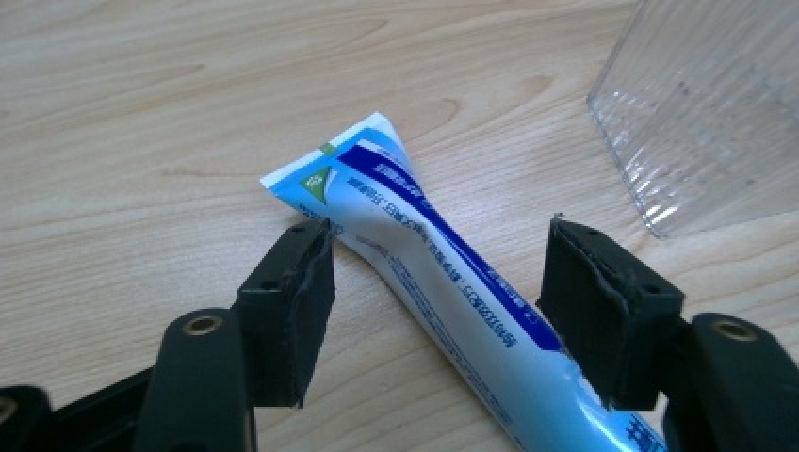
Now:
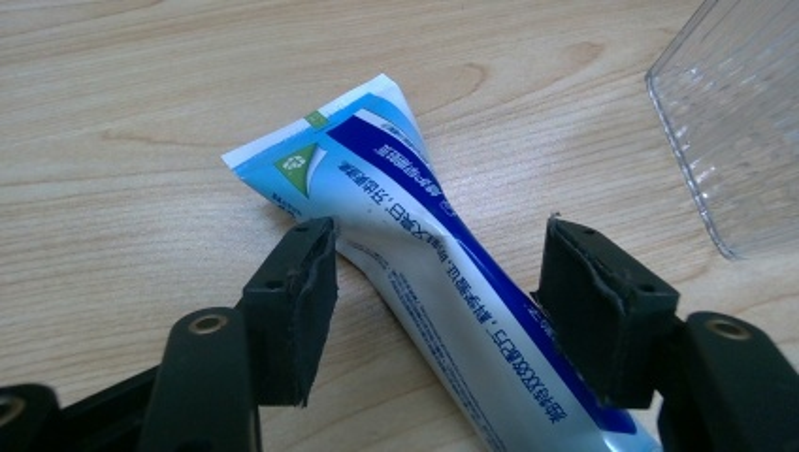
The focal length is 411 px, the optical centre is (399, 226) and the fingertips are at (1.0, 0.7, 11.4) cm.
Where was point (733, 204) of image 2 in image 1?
[661, 195]
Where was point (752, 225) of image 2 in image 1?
[677, 210]
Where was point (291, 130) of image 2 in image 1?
[309, 158]
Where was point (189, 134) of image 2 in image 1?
[229, 167]
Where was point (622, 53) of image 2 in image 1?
[567, 82]
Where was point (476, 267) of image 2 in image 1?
[455, 250]
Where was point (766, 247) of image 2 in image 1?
[688, 227]
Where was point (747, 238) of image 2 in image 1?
[672, 221]
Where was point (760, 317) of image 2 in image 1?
[685, 282]
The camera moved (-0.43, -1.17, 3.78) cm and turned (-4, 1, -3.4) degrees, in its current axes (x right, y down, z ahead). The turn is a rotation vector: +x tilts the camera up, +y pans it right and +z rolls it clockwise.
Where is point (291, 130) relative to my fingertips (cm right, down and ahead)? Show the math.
Same point in image 1: (309, 158)
Lens distortion: small
Without the rotation = (309, 158) rotated by (4, -1, 3.4) degrees = (305, 122)
Parallax in x = 305 - 291 = 14 px
Pixels from centre = 305 - 399 = -94 px
Depth = (focal length × move right - pixels from centre × move ahead) / parallax = (411 × (-0.43) - (-94) × 3.78) / 14 = (-176.73 - (-355.32)) / 14 = 178.59 / 14 = 12.8 cm
Right of the camera = (x - centre x) × depth / focal length = (291 - 399) × 12.8 / 411 = -3.4 cm
Down from the camera = (y - centre y) × depth / focal length = (130 - 226) × 12.8 / 411 = -3.0 cm
From the fingertips = (right, down, depth) - fingertips = (-3.4, -3.0, 12.8) - (1.0, 0.7, 11.4) = (-4.4, -3.7, 1.4) cm
Between the fingers? no
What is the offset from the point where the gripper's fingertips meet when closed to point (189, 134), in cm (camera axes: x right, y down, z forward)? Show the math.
Same point in image 1: (229, 167)
Lens distortion: small
Without the rotation = (229, 167) rotated by (4, -1, 3.4) degrees = (223, 126)
Parallax in x = 223 - 189 = 34 px
Pixels from centre = 223 - 399 = -176 px
Depth = (focal length × move right - pixels from centre × move ahead) / parallax = (411 × (-0.43) - (-176) × 3.78) / 34 = (-176.73 - (-665.28)) / 34 = 488.55 / 34 = 14.4 cm
Right of the camera = (x - centre x) × depth / focal length = (189 - 399) × 14.4 / 411 = -7.4 cm
Down from the camera = (y - centre y) × depth / focal length = (134 - 226) × 14.4 / 411 = -3.2 cm
From the fingertips = (right, down, depth) - fingertips = (-7.4, -3.2, 14.4) - (1.0, 0.7, 11.4) = (-8.4, -3.9, 3.0) cm
Between the fingers? no
